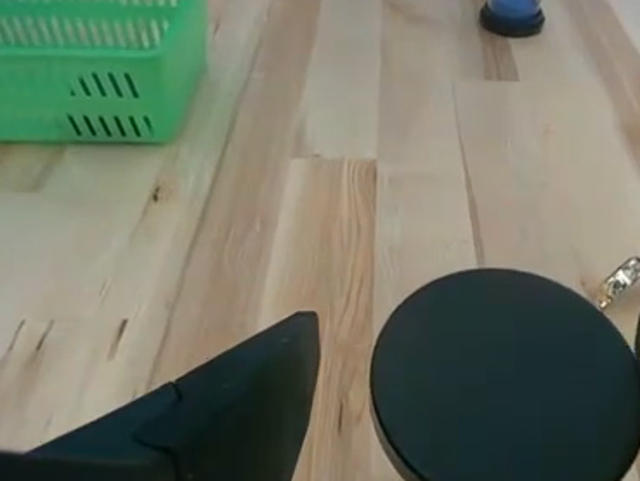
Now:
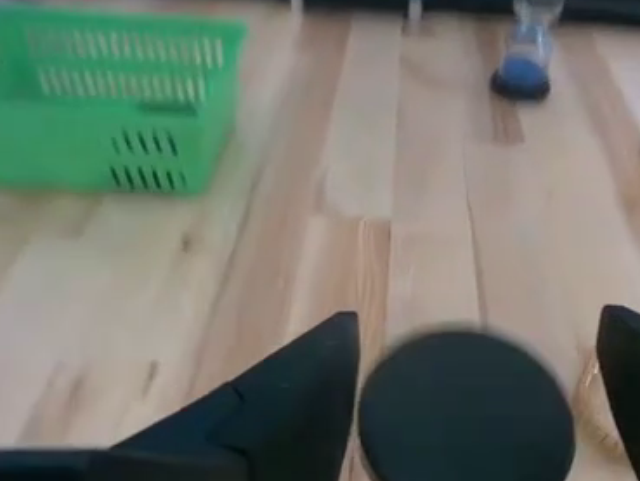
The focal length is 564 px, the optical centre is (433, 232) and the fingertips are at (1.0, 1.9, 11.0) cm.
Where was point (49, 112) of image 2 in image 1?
out of view
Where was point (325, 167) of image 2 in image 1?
[304, 109]
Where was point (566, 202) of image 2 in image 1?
[565, 136]
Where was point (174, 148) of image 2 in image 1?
[135, 91]
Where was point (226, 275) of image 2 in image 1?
[199, 225]
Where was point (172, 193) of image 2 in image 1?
[139, 140]
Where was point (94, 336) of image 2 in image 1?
[56, 293]
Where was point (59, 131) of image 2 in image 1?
[5, 73]
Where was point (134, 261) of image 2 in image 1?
[99, 213]
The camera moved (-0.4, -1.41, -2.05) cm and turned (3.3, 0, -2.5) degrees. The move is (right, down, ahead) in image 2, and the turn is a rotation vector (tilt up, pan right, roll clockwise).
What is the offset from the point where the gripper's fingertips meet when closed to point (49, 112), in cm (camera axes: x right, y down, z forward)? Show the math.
Same point in image 1: out of view, so can't triangulate
Estimated depth ≈ 25.9 cm
Right of the camera ≈ -17.9 cm
Down from the camera ≈ -5.6 cm
From the fingertips = (right, down, depth) - fingertips = (-17.9, -5.6, 25.9) - (1.0, 1.9, 11.0) = (-18.9, -7.5, 14.9) cm
Would the fingertips close on that exact spot? no
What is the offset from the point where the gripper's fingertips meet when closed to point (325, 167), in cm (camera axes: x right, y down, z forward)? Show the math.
Same point in image 1: (304, 109)
Lens distortion: small
Without the rotation = (304, 109) rotated by (-3.3, 0, 2.5) degrees = (310, 137)
Parallax in y = 137 - 167 = -30 px
Pixels from centre = 137 - 232 = -95 px
Depth = (focal length · move down - pixels from centre · move ahead) / parallax = (564 · (-1.41) - (-95) · (-2.05)) / (-30) = (-795.24 - 194.75) / (-30) = -989.99 / (-30) = 33.0 cm
Right of the camera = (x - centre x) · depth / focal length = (325 - 433) · 33.0 / 564 = -6.3 cm
Down from the camera = (y - centre y) · depth / focal length = (167 - 232) · 33.0 / 564 = -3.8 cm
From the fingertips = (right, down, depth) - fingertips = (-6.3, -3.8, 33.0) - (1.0, 1.9, 11.0) = (-7.3, -5.7, 22.0) cm
Would the fingertips close on that exact spot? no
